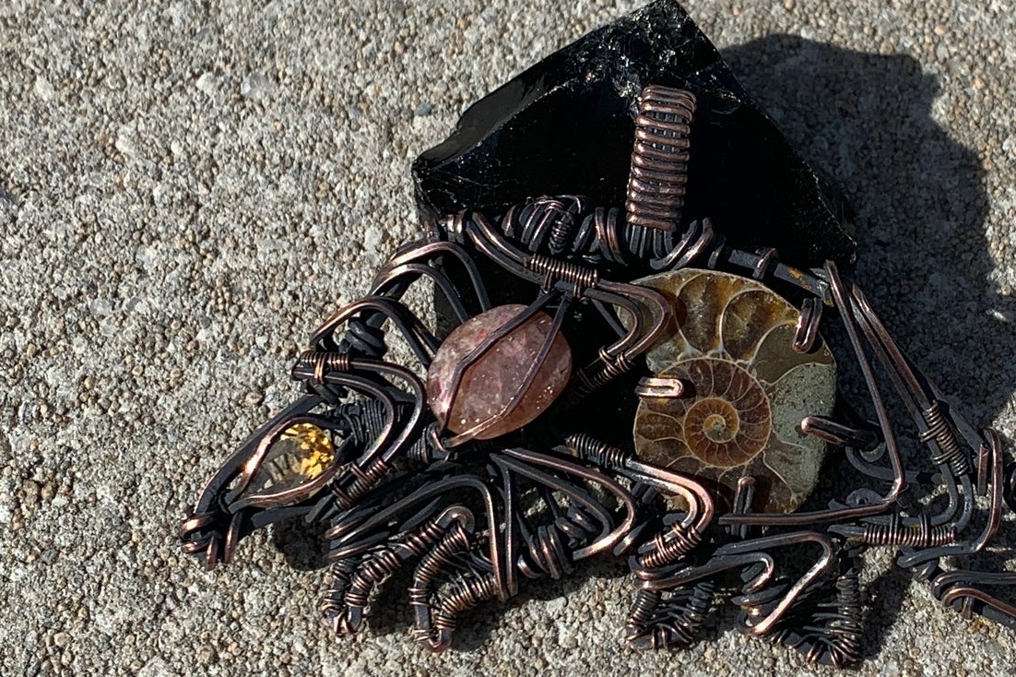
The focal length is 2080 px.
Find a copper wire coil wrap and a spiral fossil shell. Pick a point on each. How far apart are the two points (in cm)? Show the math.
Copper wire coil wrap: pixel (659, 159), depth ≈ 20.8 cm
Spiral fossil shell: pixel (736, 389), depth ≈ 20.8 cm
Difference across the image ≈ 2.4 cm
Depth difference = 20.8 − 20.8 = 0.0 cm
Distance = √(difference across the image² + depth difference²) = √(2.4² + 0.0²) = 2.4 cm
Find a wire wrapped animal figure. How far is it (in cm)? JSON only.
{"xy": [689, 405], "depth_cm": 20.8}
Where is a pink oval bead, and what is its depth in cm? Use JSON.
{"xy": [496, 373], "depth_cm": 20.3}
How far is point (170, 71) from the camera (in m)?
0.230
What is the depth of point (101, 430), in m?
0.220
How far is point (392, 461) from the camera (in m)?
0.206
